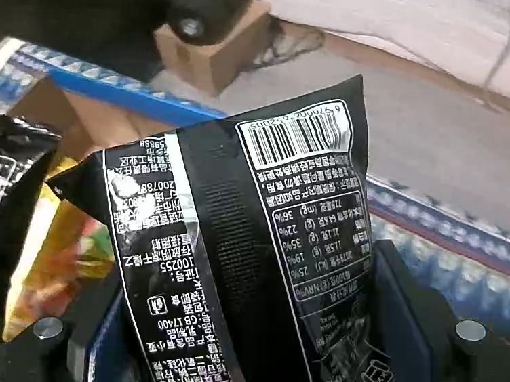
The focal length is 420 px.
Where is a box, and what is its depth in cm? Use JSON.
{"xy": [207, 66], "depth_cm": 89.1}
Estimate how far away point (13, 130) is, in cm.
15.8
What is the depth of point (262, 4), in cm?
98.2
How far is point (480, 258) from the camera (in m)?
0.301
